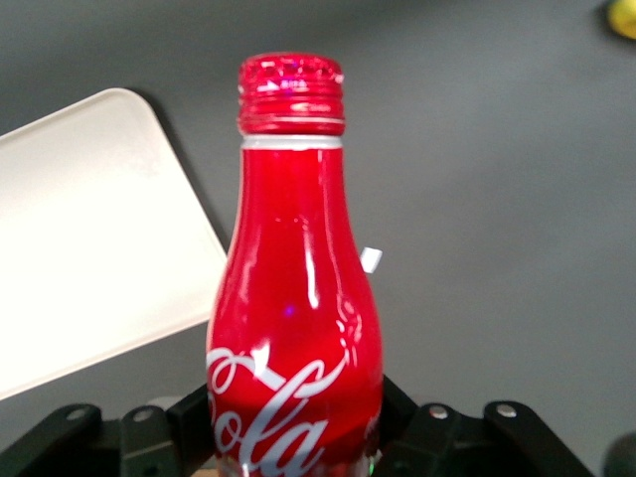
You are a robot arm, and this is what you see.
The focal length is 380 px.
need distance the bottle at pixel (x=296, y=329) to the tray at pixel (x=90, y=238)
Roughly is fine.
42 cm
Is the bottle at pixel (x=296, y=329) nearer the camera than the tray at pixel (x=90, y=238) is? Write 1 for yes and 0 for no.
1
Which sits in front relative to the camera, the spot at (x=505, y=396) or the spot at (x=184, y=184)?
The spot at (x=184, y=184)
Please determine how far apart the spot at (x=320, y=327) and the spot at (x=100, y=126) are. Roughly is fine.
40 cm
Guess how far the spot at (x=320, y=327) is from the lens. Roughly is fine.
9 cm
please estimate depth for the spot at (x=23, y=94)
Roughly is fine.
38 cm
